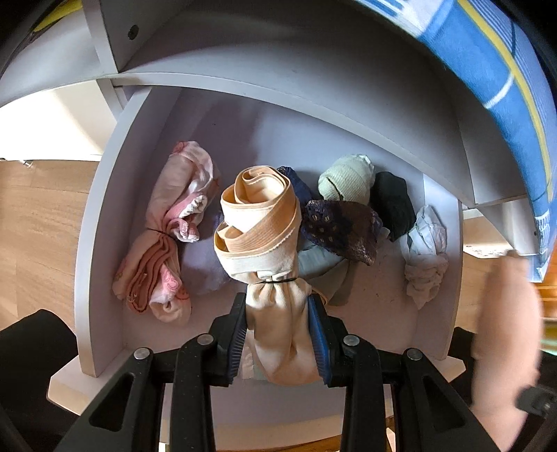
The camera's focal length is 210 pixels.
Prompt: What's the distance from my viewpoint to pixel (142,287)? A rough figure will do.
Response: About 158mm

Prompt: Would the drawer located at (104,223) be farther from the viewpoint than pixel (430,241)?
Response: No

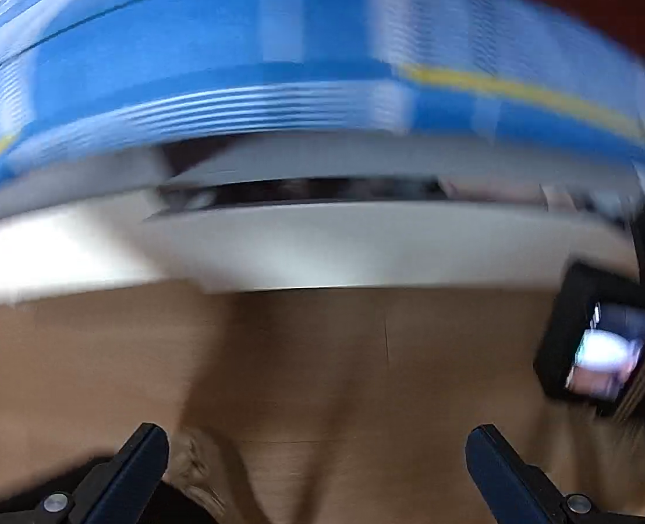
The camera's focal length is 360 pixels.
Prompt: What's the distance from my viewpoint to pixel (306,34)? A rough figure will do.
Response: About 108mm

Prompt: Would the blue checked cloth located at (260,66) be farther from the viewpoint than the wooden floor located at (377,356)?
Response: No

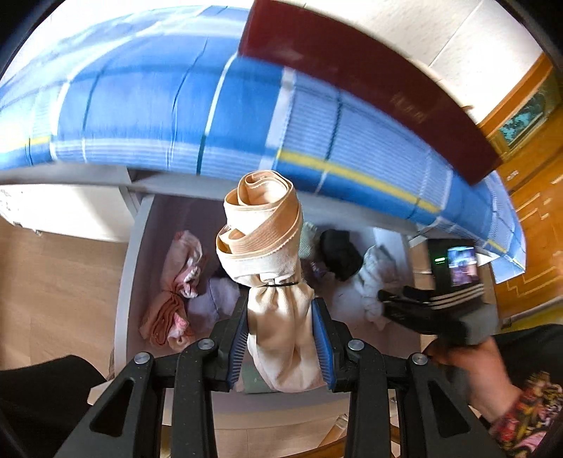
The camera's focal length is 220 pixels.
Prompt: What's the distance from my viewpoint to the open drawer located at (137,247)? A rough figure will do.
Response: About 221mm

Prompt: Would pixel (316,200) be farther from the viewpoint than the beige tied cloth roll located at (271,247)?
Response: Yes

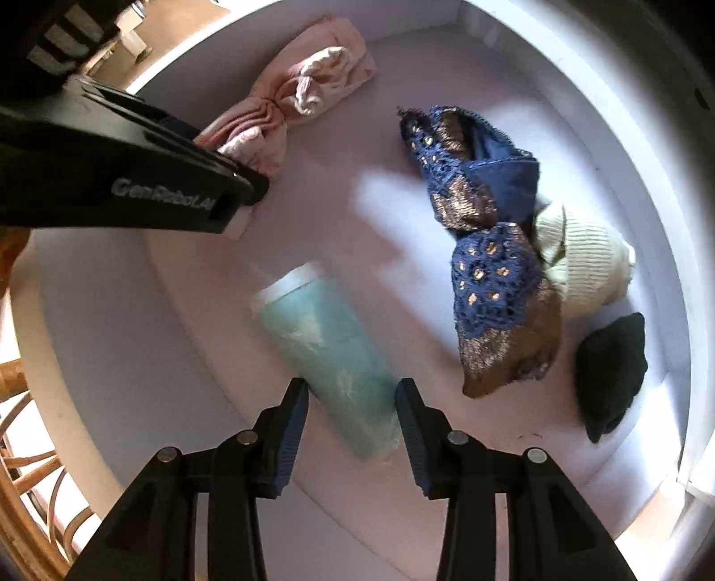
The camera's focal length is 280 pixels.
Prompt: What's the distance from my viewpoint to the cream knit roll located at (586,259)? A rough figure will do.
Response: About 101mm

